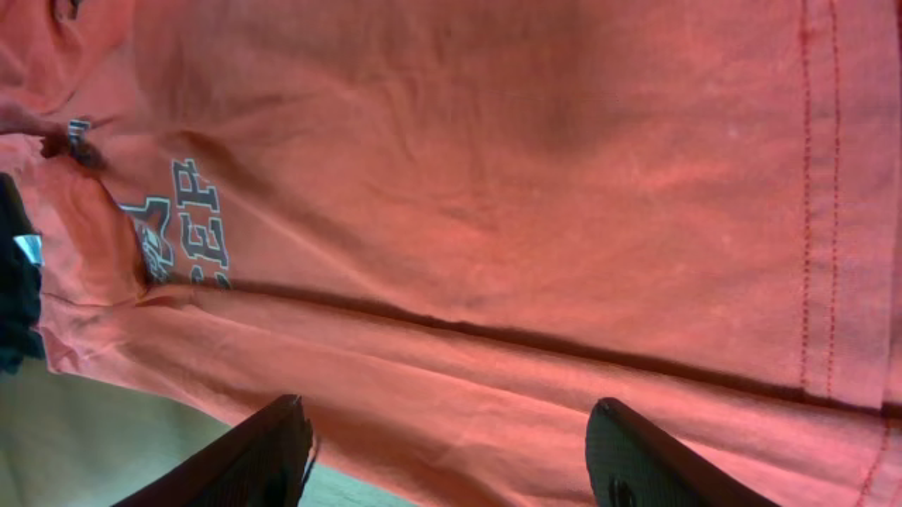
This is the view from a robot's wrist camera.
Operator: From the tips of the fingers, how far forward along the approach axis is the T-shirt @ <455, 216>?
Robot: 121 millimeters
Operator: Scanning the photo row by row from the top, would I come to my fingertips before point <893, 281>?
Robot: no
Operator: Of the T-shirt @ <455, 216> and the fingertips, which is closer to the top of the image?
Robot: the T-shirt @ <455, 216>
